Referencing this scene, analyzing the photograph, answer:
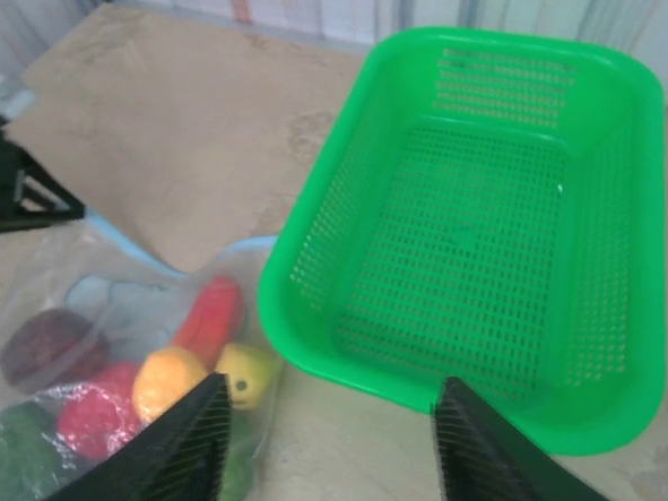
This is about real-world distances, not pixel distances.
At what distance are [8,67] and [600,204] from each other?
0.850 m

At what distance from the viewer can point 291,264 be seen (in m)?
0.338

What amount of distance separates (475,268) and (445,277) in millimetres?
29

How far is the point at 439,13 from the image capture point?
21.61 inches

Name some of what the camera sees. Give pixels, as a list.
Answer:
- green mesh tray [482, 229]

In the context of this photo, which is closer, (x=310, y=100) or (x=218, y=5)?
(x=310, y=100)

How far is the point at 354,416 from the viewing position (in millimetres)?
363

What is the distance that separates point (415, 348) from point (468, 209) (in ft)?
0.512

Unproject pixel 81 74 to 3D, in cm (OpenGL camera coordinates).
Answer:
(-37.1, 25.9, -64.6)

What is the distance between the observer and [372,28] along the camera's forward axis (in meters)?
0.610

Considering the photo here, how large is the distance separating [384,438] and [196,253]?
0.258 m

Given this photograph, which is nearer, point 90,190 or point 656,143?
point 656,143

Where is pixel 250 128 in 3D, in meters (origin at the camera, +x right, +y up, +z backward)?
(-0.103, 0.151, -0.549)

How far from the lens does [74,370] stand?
0.387m

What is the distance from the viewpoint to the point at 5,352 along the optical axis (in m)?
0.421

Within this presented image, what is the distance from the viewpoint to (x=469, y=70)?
46.7 centimetres

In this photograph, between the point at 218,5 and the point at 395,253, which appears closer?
the point at 395,253

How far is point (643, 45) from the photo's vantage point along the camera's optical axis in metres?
0.479
